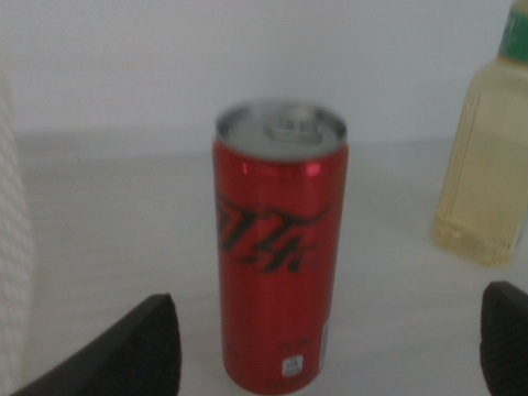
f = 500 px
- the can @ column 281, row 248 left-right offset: Left by 19 mm.
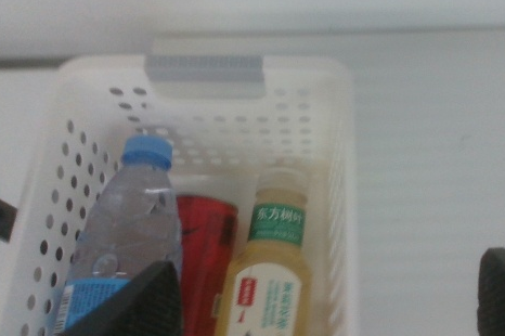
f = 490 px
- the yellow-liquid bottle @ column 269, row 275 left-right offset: Left by 35 mm.
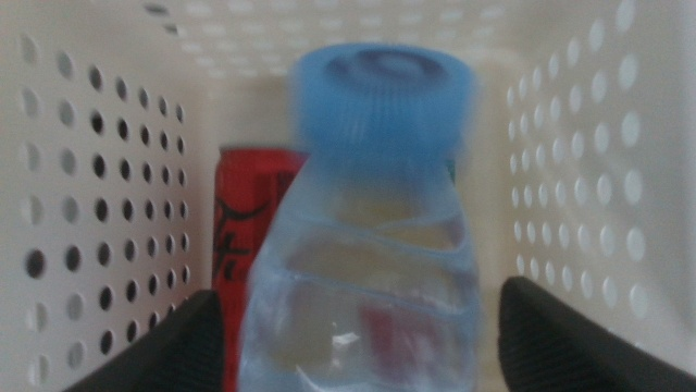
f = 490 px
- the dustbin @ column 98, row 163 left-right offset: Left by 92 mm.
